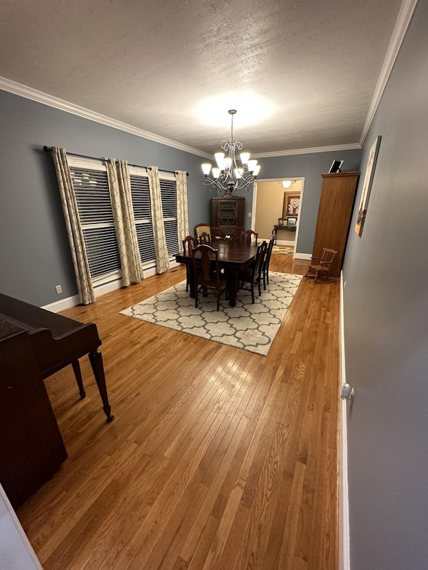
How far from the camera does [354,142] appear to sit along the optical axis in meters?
4.68

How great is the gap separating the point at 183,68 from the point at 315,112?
203 centimetres

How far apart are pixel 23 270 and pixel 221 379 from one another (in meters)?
2.79

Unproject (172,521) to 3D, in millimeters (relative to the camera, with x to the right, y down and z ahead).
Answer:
(-208, 1176, 1121)

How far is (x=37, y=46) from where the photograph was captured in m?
1.84

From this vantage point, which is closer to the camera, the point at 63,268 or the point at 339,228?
the point at 63,268

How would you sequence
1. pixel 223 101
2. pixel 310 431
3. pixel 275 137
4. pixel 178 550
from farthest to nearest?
pixel 275 137 → pixel 223 101 → pixel 310 431 → pixel 178 550

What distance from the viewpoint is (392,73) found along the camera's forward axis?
1905 mm

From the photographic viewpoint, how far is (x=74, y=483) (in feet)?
4.16

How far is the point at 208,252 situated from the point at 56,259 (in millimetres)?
2143

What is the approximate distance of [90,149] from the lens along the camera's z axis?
3338mm

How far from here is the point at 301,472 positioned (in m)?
1.33

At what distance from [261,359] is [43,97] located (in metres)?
3.90

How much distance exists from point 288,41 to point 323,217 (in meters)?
3.34

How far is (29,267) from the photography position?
289cm

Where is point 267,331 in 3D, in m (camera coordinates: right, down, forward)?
(0.66, 0.57, 2.75)

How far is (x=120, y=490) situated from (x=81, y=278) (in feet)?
9.52

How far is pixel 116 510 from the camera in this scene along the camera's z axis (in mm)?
1157

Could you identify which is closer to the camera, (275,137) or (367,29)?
(367,29)

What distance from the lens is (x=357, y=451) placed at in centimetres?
109

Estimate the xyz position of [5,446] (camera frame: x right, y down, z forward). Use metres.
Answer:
(-0.96, 0.74, 1.03)

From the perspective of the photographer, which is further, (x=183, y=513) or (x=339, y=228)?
(x=339, y=228)

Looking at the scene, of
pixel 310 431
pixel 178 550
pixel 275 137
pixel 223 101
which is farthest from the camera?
pixel 275 137
